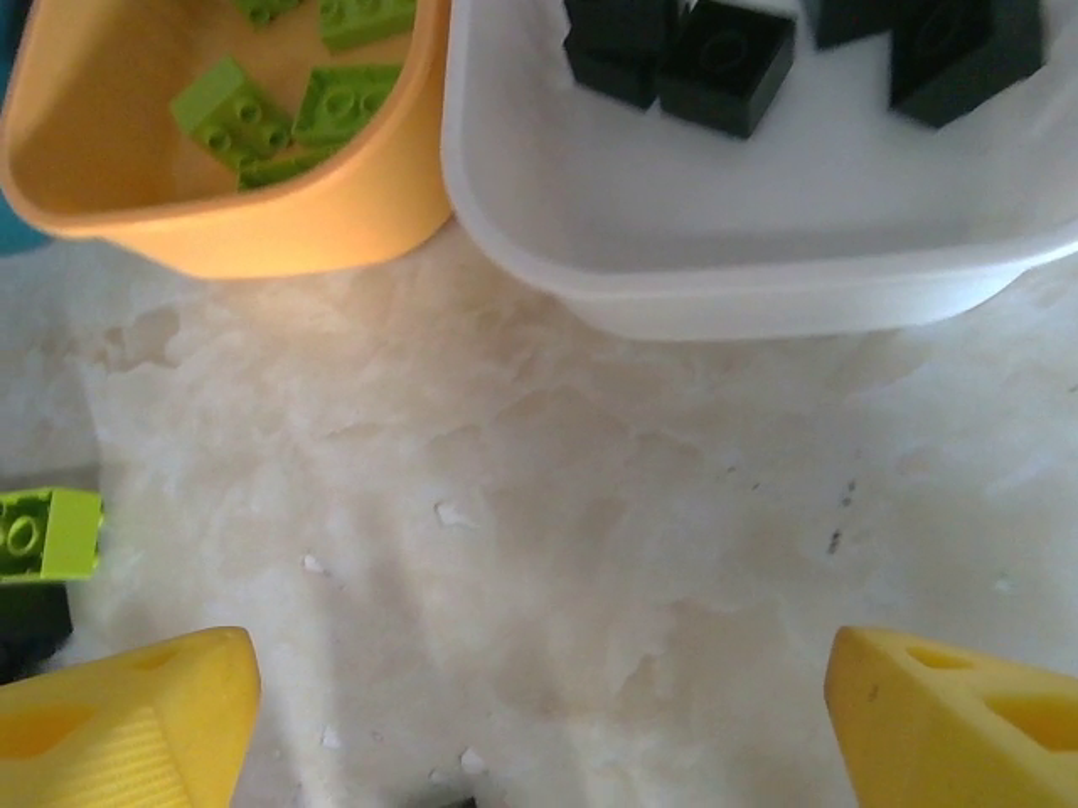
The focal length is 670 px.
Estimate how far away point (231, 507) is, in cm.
23.8
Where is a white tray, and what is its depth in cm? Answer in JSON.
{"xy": [851, 219], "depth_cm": 19.7}
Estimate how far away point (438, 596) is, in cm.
20.8
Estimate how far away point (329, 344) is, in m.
0.24
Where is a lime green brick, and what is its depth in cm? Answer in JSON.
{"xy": [226, 113], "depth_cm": 24.6}
